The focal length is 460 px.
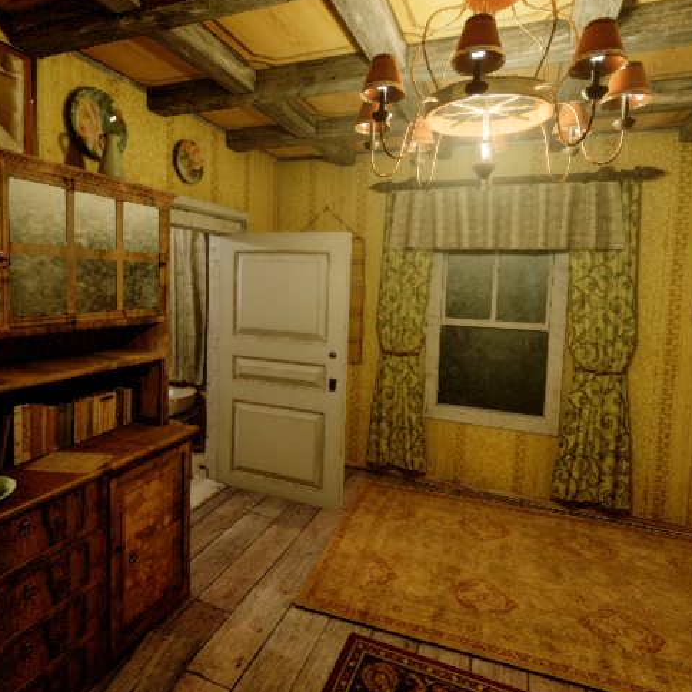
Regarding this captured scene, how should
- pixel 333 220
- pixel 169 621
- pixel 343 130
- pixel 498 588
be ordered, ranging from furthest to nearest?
pixel 333 220 → pixel 343 130 → pixel 498 588 → pixel 169 621

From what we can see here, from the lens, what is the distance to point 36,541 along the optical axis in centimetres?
171

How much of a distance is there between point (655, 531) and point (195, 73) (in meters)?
4.39

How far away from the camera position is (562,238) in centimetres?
341

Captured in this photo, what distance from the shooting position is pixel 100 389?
2.38 meters

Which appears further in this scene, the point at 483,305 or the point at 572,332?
the point at 483,305

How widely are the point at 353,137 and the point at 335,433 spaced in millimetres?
2181

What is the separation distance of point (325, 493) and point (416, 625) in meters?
1.24

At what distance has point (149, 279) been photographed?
2264 mm

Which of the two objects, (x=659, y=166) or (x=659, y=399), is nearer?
(x=659, y=166)

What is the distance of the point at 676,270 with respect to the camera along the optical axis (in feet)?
11.0

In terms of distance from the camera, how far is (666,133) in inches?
129

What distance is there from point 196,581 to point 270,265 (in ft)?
7.06

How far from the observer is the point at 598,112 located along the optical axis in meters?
2.66

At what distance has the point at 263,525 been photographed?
3.37 meters

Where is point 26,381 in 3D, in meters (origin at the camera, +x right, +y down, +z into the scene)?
(-1.24, 0.13, 1.72)

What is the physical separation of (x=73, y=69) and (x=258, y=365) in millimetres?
2261

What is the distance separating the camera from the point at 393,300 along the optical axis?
3958 millimetres

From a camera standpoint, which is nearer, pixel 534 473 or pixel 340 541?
pixel 340 541

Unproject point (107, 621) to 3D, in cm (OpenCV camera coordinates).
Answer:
(-106, 121, 207)

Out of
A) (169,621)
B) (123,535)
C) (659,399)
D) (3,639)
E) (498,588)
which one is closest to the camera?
(3,639)

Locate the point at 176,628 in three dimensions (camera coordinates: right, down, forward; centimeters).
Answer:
(-86, 141, 239)

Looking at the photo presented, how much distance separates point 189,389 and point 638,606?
4.09m
